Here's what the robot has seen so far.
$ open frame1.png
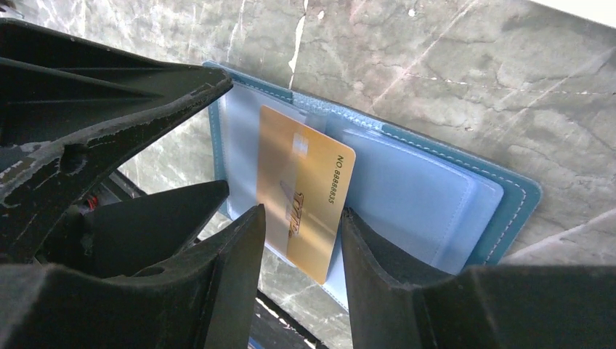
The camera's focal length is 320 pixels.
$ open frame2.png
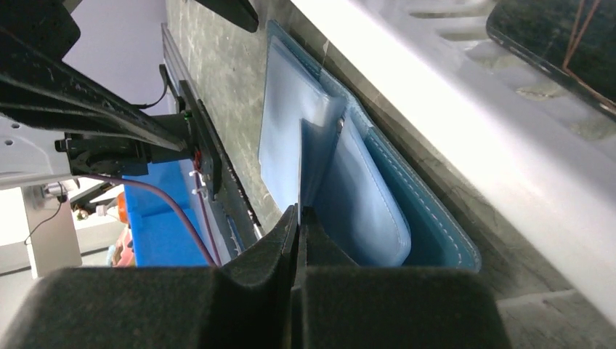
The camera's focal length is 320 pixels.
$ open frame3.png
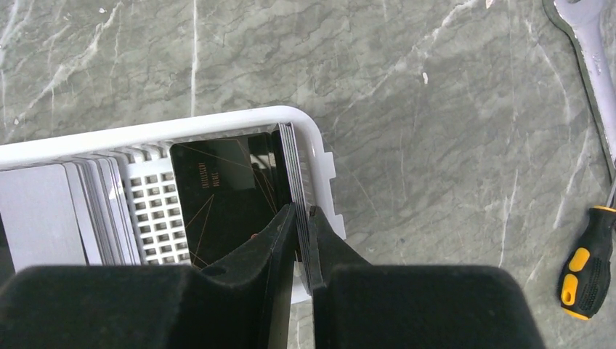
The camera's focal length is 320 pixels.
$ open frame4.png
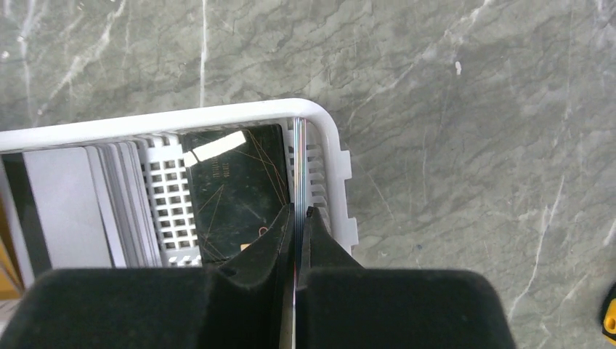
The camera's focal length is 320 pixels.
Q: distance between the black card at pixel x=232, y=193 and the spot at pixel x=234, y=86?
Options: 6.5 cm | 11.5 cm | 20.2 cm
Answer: 6.5 cm
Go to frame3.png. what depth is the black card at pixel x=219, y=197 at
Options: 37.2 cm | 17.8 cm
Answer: 17.8 cm
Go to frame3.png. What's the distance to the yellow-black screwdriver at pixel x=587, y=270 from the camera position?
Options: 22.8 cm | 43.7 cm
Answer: 22.8 cm
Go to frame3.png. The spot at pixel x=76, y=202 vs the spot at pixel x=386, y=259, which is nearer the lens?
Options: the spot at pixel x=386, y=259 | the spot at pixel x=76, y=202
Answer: the spot at pixel x=76, y=202
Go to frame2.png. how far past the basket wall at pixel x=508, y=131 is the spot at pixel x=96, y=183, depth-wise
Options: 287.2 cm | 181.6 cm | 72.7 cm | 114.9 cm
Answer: 114.9 cm
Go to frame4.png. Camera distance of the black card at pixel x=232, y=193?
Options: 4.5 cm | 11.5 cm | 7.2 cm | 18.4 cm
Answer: 18.4 cm
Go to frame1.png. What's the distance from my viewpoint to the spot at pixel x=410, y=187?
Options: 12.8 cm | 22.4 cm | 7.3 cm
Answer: 12.8 cm
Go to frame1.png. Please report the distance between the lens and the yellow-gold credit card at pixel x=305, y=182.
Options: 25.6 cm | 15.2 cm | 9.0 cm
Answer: 15.2 cm
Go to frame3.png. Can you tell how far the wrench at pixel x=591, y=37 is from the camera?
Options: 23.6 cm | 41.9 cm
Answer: 23.6 cm
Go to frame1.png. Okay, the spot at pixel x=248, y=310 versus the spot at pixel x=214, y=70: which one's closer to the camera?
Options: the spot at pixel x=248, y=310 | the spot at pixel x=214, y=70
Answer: the spot at pixel x=248, y=310
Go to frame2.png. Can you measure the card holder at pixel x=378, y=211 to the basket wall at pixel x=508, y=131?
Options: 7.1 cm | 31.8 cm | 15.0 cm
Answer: 7.1 cm
